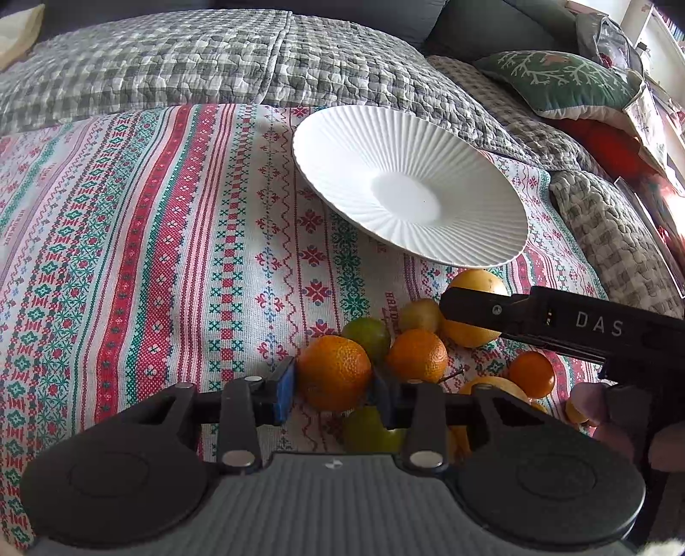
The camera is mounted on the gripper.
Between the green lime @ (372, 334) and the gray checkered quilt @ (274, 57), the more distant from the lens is the gray checkered quilt.
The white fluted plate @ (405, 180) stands 1.1 inches high.
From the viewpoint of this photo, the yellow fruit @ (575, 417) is 6.9 inches away.
